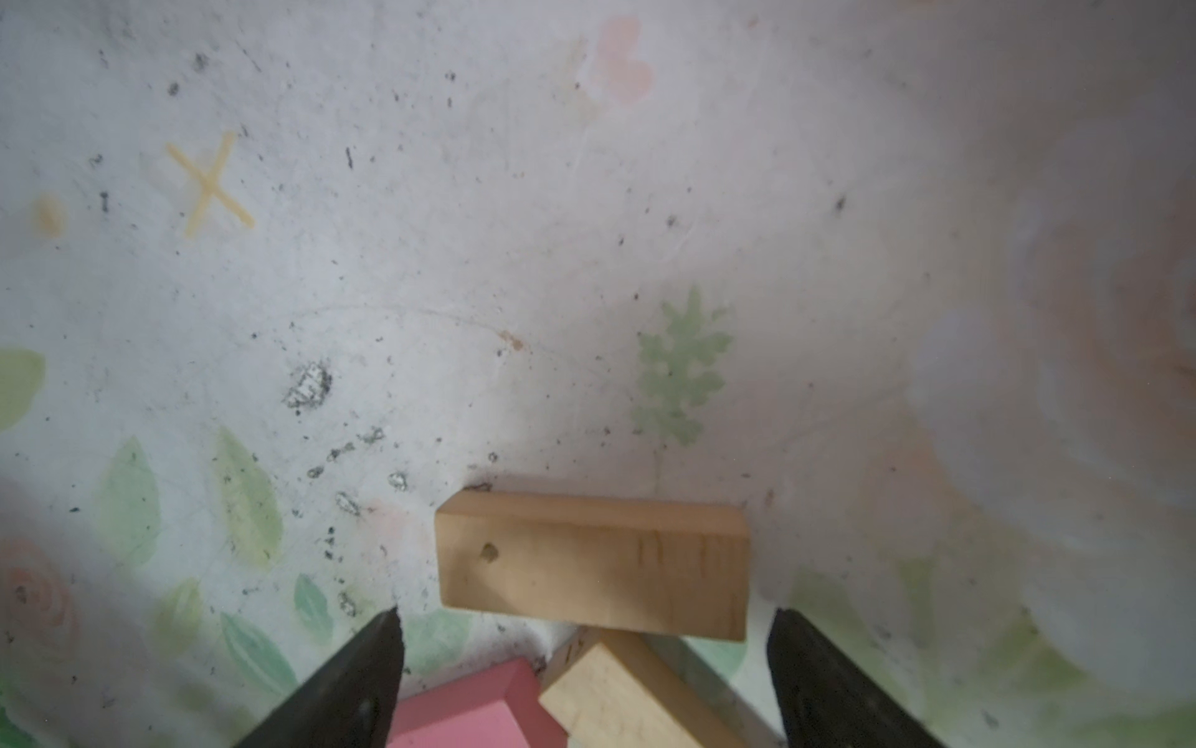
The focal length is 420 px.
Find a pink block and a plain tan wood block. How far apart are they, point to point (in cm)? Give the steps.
Pink block: pixel (483, 710), depth ≈ 11.1 cm
Plain tan wood block: pixel (600, 562), depth ≈ 9.9 cm
Difference across the image ≈ 5.1 cm
Depth difference = 11.1 - 9.9 = 1.2 cm
Straight-line distance = √(difference across the image² + depth difference²) = √(5.1² + 1.2²) = 5.2 cm
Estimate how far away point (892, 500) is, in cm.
9.7
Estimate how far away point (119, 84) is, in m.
0.12
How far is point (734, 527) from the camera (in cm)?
9.4
